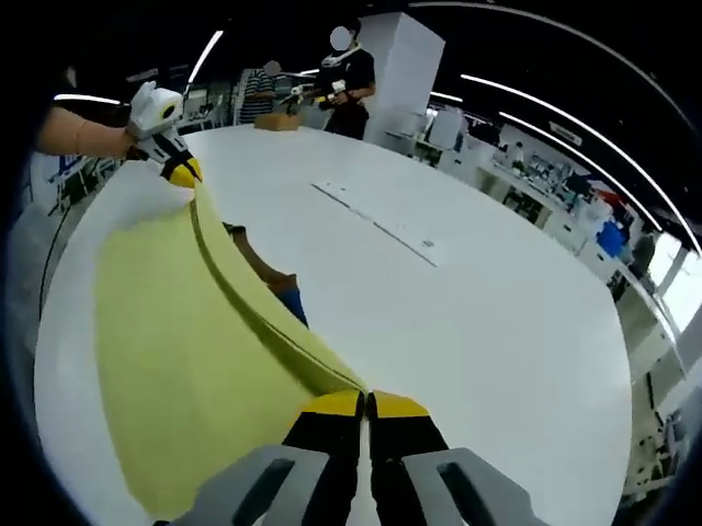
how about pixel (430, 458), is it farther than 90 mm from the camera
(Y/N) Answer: N
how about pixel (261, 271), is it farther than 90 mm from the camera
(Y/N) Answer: Y
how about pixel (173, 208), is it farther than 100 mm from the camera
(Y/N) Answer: Y
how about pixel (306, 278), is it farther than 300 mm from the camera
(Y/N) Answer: N
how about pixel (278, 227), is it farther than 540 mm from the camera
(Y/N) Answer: N
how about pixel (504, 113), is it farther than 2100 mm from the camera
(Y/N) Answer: Y
